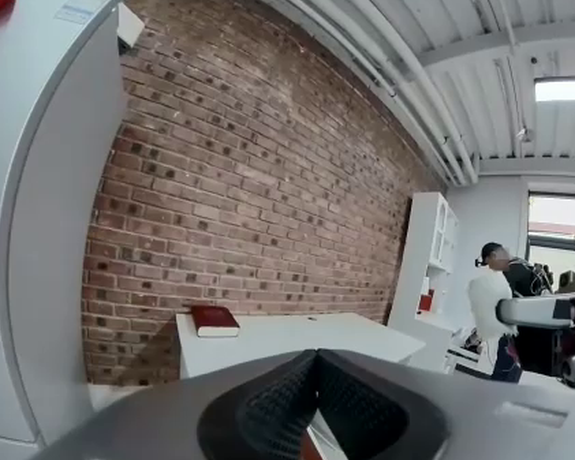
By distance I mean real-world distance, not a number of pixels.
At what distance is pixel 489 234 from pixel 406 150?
1729mm

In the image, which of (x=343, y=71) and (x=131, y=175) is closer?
(x=131, y=175)

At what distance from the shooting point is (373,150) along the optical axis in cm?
151.8

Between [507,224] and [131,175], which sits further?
[507,224]

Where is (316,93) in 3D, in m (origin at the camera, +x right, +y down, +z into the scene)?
(0.157, -0.865, 1.182)

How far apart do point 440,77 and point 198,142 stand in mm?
2115

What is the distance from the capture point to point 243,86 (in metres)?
0.941

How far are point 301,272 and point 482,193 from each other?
9.757ft

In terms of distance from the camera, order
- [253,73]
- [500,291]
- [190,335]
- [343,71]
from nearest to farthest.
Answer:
[500,291] → [190,335] → [253,73] → [343,71]

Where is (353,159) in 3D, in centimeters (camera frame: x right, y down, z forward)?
(45.2, -51.3, 138.7)

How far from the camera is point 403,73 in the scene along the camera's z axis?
1.209 m

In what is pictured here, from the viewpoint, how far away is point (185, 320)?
0.788m

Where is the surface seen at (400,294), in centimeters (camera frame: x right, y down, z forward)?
(103.6, 58.6, 165.5)

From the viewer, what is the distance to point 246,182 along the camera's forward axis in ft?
3.243

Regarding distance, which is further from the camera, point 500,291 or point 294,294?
point 294,294

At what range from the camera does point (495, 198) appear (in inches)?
79.81

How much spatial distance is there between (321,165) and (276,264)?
2.134 ft

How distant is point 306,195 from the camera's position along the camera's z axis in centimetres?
118.3

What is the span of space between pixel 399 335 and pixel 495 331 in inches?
47.30

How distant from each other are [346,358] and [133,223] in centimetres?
92.0

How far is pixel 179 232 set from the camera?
0.839 metres

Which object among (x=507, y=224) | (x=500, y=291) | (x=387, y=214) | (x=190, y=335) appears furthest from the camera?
(x=507, y=224)

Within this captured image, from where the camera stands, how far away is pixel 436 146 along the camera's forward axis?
1.916m
